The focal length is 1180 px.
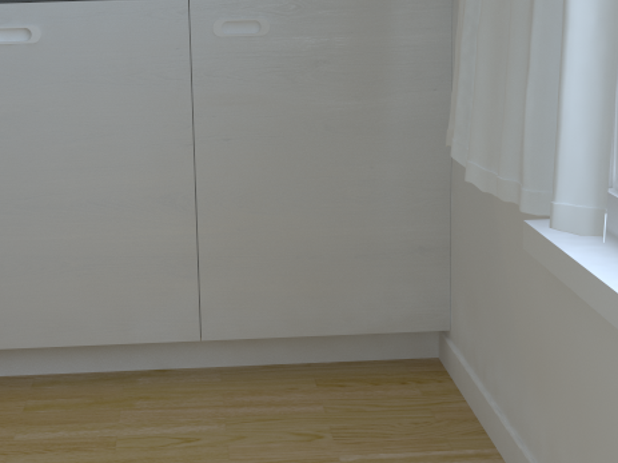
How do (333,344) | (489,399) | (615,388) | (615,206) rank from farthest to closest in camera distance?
(333,344), (489,399), (615,206), (615,388)

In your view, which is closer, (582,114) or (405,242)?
(582,114)

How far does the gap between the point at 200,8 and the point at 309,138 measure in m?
0.39

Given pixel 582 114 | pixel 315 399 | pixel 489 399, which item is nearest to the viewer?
pixel 582 114

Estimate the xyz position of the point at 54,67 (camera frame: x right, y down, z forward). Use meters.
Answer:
(-0.58, -0.37, 2.63)

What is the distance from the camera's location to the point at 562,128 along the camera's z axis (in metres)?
1.64

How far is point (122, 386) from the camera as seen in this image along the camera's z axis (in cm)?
281

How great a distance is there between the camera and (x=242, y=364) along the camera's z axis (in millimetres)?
2938

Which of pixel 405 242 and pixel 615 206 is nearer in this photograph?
pixel 615 206

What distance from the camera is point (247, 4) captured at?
2648mm

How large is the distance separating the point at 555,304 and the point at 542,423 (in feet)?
0.80

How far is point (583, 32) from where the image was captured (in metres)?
1.61

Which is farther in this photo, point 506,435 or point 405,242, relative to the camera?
point 405,242

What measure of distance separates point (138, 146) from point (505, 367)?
96cm

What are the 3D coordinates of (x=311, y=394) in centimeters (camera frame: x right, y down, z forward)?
(0, 38, 275)

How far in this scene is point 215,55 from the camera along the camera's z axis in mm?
2667

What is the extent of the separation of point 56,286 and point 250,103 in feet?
2.05

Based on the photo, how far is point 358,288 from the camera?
111 inches

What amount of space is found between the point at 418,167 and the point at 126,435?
909 mm

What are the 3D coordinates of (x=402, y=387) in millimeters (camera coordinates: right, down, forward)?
(216, 363, 2786)

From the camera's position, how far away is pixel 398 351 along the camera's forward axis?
9.75ft

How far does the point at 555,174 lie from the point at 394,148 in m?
1.12

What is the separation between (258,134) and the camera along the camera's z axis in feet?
8.92
